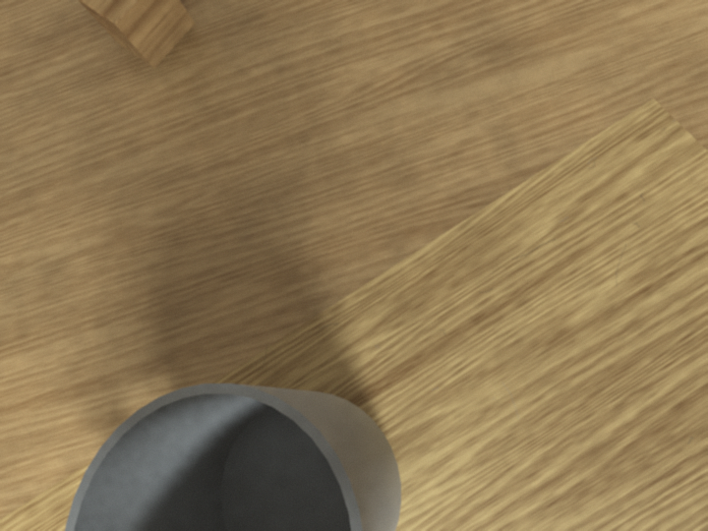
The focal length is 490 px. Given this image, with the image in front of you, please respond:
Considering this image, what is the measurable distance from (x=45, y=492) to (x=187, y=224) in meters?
0.16

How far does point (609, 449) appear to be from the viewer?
0.21 metres

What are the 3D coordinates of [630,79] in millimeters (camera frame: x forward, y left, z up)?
(257, -144, 97)

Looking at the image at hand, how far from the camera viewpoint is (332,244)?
26.3 centimetres

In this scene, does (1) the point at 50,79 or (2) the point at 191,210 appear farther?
(1) the point at 50,79

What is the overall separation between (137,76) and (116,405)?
0.21 metres

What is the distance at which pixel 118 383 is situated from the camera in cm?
26.4

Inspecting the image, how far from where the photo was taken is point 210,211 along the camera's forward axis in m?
0.28

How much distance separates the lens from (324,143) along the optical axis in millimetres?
280

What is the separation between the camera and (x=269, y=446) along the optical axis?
0.24 meters

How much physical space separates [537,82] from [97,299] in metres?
0.27

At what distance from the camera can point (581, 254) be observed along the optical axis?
237 mm

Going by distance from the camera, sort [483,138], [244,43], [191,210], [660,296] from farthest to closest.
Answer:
[244,43]
[191,210]
[483,138]
[660,296]

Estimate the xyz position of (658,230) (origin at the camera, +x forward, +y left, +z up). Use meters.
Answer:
(0.233, -0.144, 0.017)

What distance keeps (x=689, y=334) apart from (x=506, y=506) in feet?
0.36

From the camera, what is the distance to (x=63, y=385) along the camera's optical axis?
0.885 feet

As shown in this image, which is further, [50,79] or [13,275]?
[50,79]
